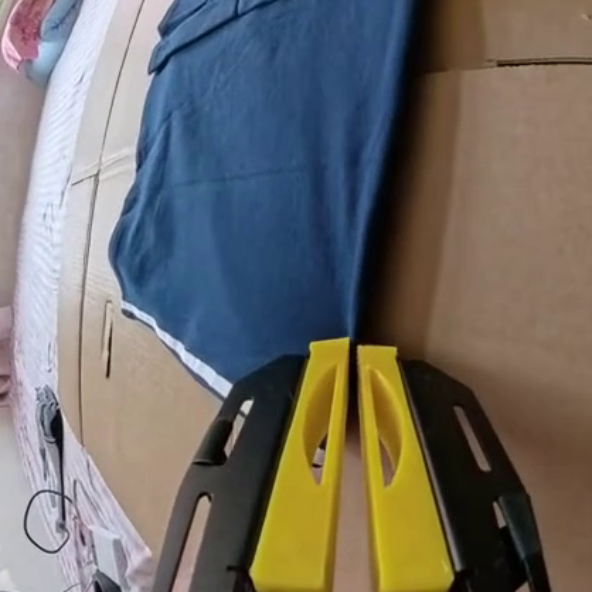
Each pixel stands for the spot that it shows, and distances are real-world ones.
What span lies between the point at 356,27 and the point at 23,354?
2.846 metres

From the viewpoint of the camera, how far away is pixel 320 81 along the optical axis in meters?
0.341

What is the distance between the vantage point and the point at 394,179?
30.2 cm

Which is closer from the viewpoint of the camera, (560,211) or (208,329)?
(560,211)

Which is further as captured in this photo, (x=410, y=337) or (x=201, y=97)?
(x=201, y=97)

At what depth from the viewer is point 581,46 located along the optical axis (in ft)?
0.646

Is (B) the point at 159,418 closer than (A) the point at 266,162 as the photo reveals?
No

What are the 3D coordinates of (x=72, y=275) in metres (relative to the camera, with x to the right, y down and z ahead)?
(-0.655, -0.074, 1.086)

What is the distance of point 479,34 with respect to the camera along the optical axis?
0.251 metres

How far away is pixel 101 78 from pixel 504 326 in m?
1.343

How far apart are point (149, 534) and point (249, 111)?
28.82 inches

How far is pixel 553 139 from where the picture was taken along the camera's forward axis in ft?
0.704

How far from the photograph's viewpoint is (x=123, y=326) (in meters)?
0.728

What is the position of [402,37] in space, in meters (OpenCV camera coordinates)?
(0.079, -0.210, 0.280)

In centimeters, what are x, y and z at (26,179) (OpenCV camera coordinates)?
(-231.9, -104.7, 297.4)

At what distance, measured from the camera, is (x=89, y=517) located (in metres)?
1.076

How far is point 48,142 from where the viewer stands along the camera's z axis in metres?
2.147

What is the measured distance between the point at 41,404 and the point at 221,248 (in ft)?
4.893

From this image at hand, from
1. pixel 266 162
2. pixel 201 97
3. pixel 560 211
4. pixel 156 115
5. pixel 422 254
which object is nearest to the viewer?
pixel 560 211

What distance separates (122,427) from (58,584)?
1494 millimetres

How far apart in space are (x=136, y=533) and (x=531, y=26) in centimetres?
99.4

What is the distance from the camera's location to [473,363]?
0.815 feet

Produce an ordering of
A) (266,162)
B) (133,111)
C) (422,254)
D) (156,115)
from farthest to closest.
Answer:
(133,111) → (156,115) → (266,162) → (422,254)
